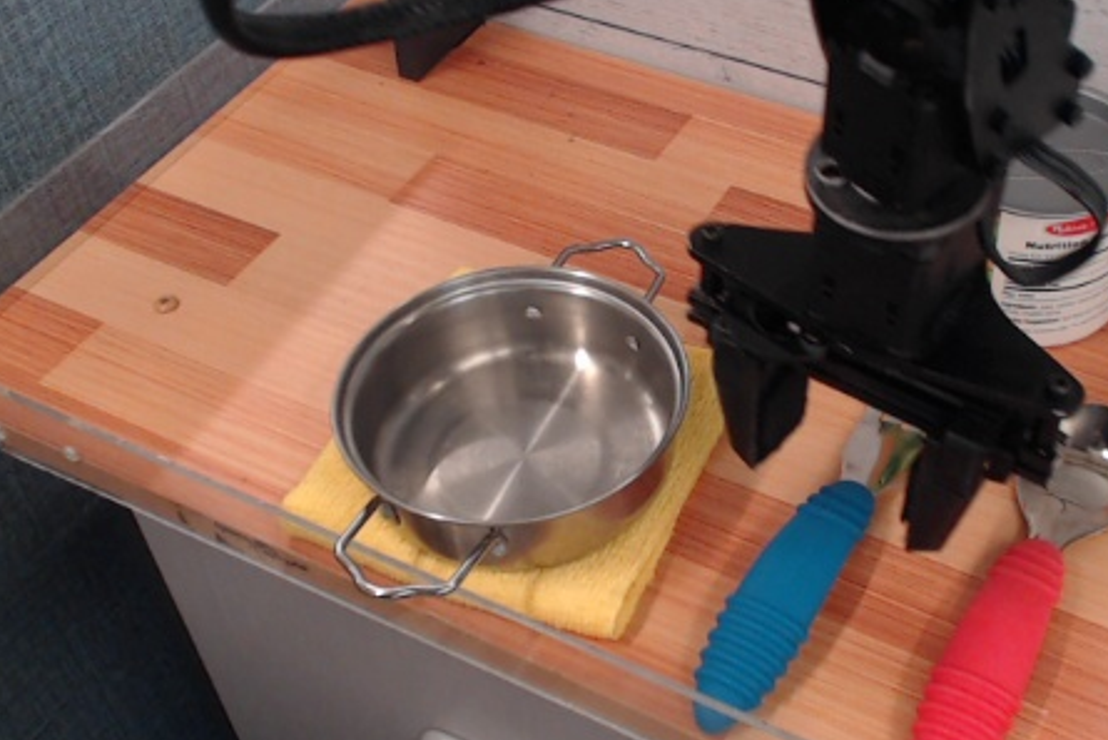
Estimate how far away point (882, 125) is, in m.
0.305
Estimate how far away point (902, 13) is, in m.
0.307
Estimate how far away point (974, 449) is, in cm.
35.2
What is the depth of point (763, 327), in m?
0.380
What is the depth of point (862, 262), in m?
0.335
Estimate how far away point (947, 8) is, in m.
0.267
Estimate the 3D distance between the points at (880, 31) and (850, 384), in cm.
10.3
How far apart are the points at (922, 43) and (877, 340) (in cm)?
7.6
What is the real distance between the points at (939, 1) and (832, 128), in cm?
5.9
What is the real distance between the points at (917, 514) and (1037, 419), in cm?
4.6
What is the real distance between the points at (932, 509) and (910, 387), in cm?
3.2
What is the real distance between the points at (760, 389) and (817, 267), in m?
0.052
